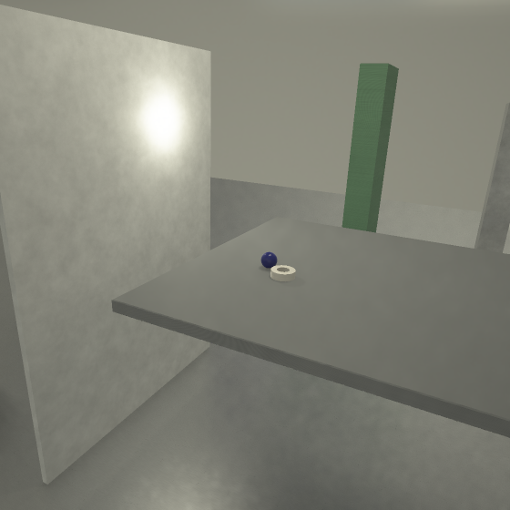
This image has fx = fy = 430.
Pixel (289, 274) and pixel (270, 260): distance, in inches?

3.2

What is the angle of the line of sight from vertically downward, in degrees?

70

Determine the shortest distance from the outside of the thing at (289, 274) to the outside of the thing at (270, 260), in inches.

0.6

